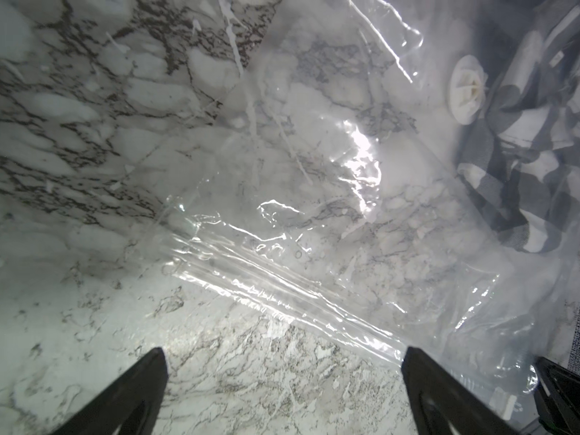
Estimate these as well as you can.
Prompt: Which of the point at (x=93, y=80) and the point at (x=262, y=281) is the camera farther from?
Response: The point at (x=262, y=281).

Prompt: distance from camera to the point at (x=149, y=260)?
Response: 124 mm.

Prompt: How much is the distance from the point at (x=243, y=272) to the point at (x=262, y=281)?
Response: 15 mm.

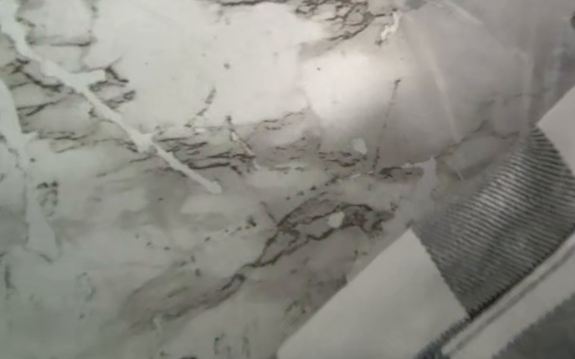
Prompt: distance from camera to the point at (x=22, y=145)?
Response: 127 mm.

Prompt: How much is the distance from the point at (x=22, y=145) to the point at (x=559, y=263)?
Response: 127 mm.

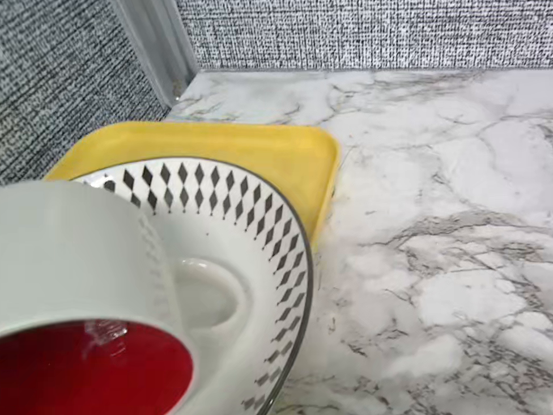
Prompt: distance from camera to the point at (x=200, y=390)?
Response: 187 mm.

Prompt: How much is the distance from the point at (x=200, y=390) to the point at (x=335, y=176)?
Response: 156 mm.

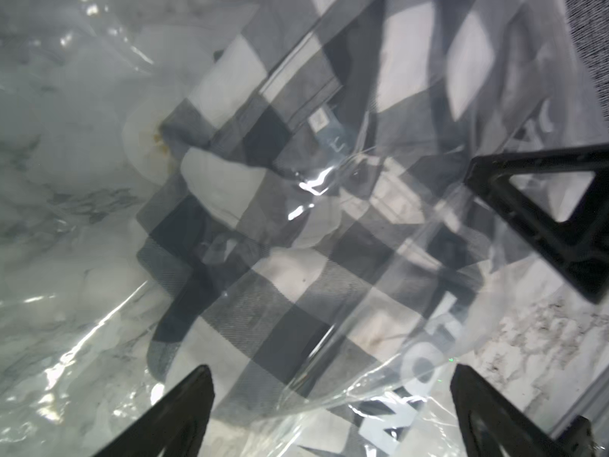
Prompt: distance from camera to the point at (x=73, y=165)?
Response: 161 mm.

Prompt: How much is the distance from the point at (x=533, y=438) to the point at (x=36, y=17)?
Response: 273 mm.

